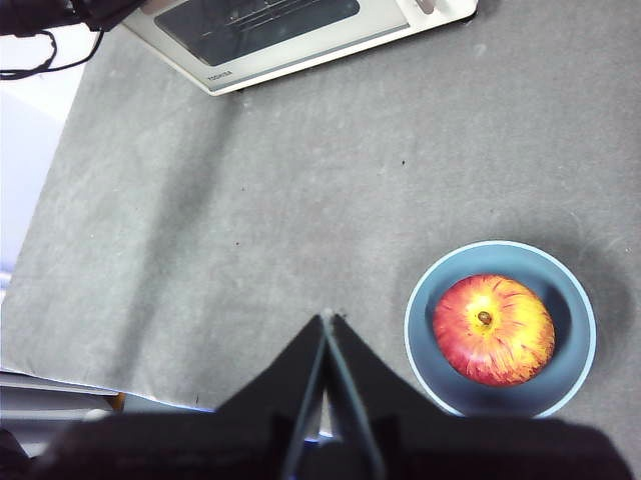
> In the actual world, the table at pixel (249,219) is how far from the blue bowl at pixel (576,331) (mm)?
362 millimeters or so.
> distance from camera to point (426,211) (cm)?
About 41.4 centimeters.
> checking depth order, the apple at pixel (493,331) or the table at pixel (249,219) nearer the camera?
Should be the apple.
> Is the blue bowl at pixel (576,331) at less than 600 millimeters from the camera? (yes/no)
yes
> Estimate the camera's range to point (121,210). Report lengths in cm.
Roughly 69.9 centimeters.
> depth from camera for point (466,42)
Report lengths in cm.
Around 44.8 centimeters.
